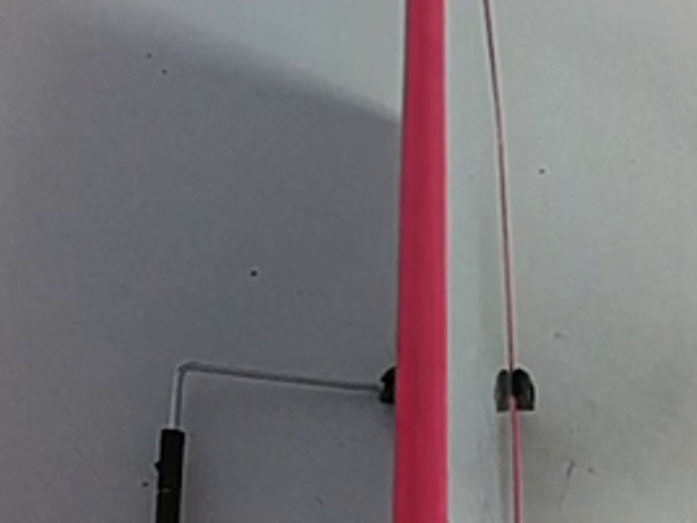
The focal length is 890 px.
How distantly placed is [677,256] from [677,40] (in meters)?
0.193

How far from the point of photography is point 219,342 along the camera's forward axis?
16.58 inches

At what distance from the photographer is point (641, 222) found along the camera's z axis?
0.503 m

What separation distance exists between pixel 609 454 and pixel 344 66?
10.66 inches

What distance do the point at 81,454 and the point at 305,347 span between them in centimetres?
11.9

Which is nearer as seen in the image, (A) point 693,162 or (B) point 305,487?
(B) point 305,487

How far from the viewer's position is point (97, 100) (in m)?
0.476

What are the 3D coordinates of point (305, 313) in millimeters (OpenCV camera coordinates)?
(-21, 26, 437)

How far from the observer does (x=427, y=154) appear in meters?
0.115

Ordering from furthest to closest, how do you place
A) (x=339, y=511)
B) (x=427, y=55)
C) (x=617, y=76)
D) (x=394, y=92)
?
(x=617, y=76)
(x=394, y=92)
(x=339, y=511)
(x=427, y=55)

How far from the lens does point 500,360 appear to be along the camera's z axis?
0.441m

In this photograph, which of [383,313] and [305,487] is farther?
[383,313]

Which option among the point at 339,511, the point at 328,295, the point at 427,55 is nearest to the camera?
the point at 427,55

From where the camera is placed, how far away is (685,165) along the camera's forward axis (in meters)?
0.536

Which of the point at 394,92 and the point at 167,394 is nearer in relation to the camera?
the point at 167,394

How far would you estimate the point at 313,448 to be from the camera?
40.2 centimetres

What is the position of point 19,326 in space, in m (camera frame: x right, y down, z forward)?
(-0.157, 0.032, 0.404)

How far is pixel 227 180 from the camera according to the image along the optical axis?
468mm

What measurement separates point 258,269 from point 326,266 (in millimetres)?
35

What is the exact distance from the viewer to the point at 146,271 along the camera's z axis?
0.432 meters

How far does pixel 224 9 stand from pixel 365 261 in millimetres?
191

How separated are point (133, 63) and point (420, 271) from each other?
426 mm

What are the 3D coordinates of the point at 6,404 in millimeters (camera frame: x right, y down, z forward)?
(-157, 67, 384)
